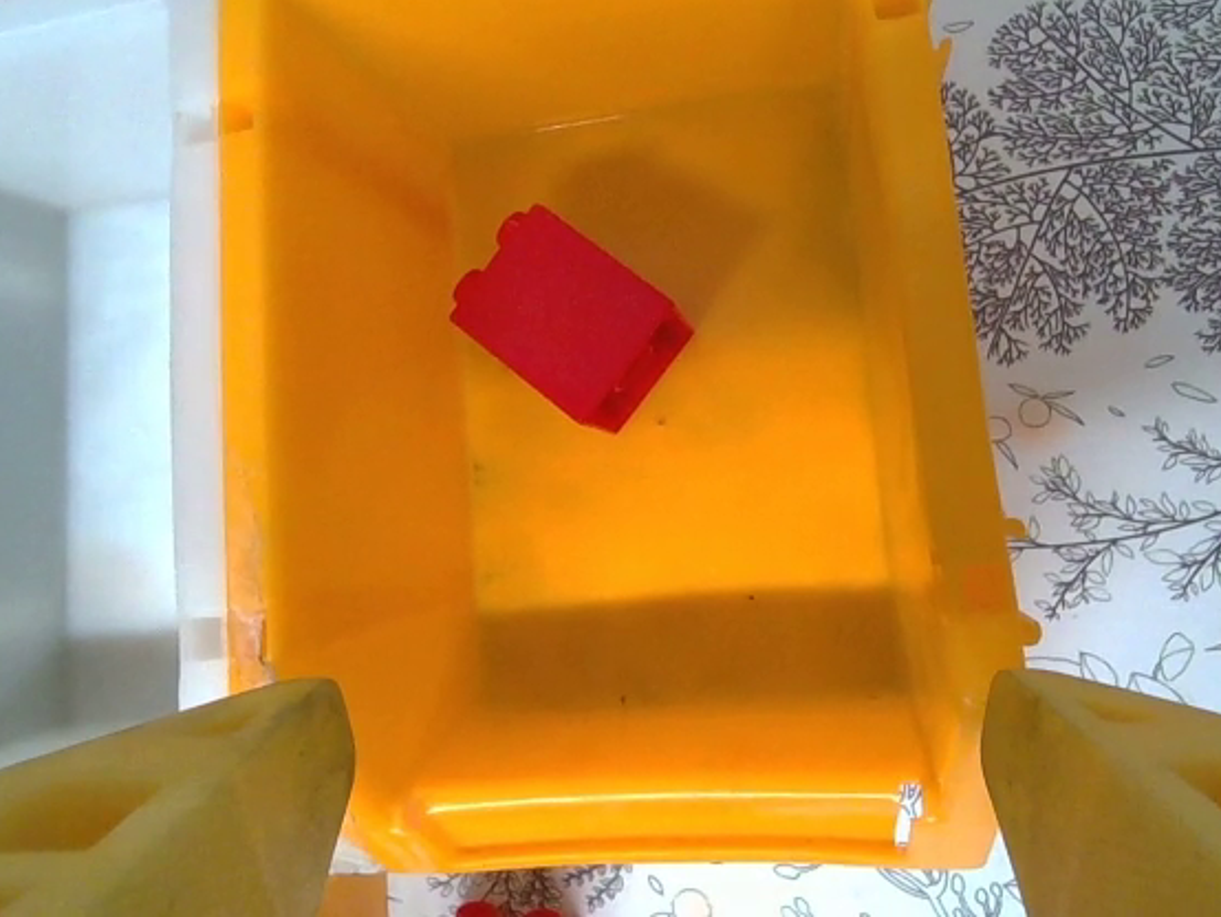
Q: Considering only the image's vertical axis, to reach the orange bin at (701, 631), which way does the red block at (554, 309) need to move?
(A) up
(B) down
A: B
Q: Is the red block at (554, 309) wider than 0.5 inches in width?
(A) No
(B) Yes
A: B
